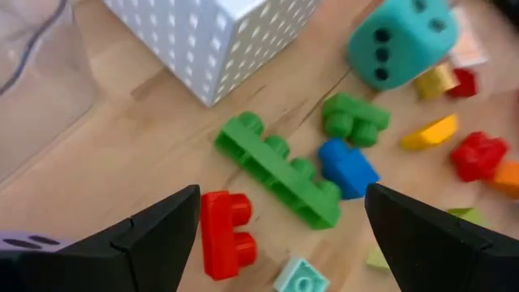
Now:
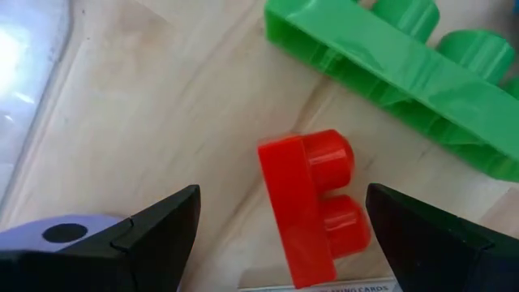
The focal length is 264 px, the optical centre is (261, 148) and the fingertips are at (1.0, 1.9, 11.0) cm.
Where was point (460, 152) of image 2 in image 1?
[299, 214]
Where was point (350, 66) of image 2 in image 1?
[253, 163]
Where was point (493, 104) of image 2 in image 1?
[311, 189]
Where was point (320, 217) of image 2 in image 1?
[233, 241]
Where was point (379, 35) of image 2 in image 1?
[267, 152]
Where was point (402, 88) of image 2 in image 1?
[277, 176]
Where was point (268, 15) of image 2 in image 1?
[221, 132]
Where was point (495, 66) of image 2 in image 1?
[310, 175]
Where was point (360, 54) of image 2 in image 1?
[259, 158]
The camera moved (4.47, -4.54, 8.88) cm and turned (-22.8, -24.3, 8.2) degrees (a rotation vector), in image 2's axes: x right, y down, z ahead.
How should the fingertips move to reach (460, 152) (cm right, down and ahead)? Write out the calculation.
Match in image 1: (299, 214)
Lens distortion: small
With the camera's turn undone = (299, 214) rotated by (22.8, 24.3, -8.2) degrees = (431, 92)
Parallax in y = 92 - 152 = -60 px
Pixels from centre = 92 - 148 = -56 px
Depth = (focal length * move down - pixels from centre * move ahead) / parallax = (264 * (-4.54) - (-56) * 8.88) / (-60) = (-1198.56 - (-497.28)) / (-60) = -701.28 / (-60) = 11.7 cm
Right of the camera = (x - centre x) * depth / focal length = (460 - 261) * 11.7 / 264 = 8.8 cm
Down from the camera = (y - centre y) * depth / focal length = (152 - 148) * 11.7 / 264 = 0.2 cm
From the fingertips = (right, down, depth) - fingertips = (8.8, 0.2, 11.7) - (1.0, 1.9, 11.0) = (7.8, -1.7, 0.7) cm
If I closed now, would that point be between the fingertips? no
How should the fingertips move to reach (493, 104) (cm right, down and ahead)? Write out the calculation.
Match in image 1: (311, 189)
Lens distortion: small
With the camera's turn undone = (311, 189) rotated by (22.8, 24.3, -8.2) degrees = (449, 59)
Parallax in y = 59 - 104 = -45 px
Pixels from centre = 59 - 148 = -89 px
Depth = (focal length * move down - pixels from centre * move ahead) / parallax = (264 * (-4.54) - (-89) * 8.88) / (-45) = (-1198.56 - (-790.32)) / (-45) = -408.24 / (-45) = 9.1 cm
Right of the camera = (x - centre x) * depth / focal length = (493 - 261) * 9.1 / 264 = 8.0 cm
Down from the camera = (y - centre y) * depth / focal length = (104 - 148) * 9.1 / 264 = -1.5 cm
From the fingertips = (right, down, depth) - fingertips = (8.0, -1.5, 9.1) - (1.0, 1.9, 11.0) = (7.0, -3.4, -1.9) cm
If I closed now, would that point be between the fingertips? no
